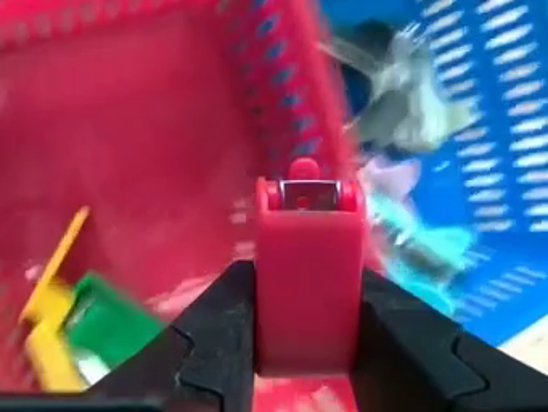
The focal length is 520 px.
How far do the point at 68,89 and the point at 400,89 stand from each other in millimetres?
120

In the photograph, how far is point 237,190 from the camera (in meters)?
0.186

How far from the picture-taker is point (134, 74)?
0.171 m

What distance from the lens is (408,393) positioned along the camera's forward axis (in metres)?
0.068

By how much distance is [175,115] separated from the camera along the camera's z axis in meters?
0.177

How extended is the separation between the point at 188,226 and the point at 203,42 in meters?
0.063

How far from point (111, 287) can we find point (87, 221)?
25 millimetres

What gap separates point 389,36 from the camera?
0.210 m

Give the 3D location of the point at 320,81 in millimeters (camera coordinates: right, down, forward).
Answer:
(11, -31, 130)

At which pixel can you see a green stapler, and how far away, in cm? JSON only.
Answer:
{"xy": [73, 322], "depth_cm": 15.4}

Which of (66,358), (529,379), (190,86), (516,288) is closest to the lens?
(529,379)

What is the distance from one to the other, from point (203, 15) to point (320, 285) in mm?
124

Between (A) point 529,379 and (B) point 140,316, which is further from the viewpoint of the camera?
(B) point 140,316

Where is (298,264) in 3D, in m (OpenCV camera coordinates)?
(0.004, 0.009, 0.083)

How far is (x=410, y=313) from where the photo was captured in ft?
0.266

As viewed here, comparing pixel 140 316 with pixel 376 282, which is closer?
pixel 376 282

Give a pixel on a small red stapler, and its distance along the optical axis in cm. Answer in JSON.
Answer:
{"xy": [306, 256], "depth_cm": 8.2}

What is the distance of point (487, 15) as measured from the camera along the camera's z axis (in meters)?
0.206

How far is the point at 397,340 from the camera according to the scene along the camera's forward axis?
7.2 cm
